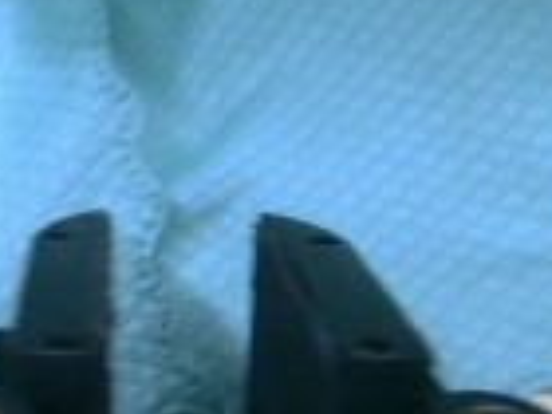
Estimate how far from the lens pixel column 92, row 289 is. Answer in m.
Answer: approximately 0.081 m
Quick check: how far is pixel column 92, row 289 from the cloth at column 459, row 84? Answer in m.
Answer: approximately 0.065 m
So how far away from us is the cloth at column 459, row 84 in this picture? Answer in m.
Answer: approximately 0.124 m
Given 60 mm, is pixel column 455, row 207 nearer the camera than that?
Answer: no
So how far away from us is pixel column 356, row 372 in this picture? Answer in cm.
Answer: approximately 7.3 cm
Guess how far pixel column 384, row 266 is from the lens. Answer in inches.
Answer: approximately 4.3 in
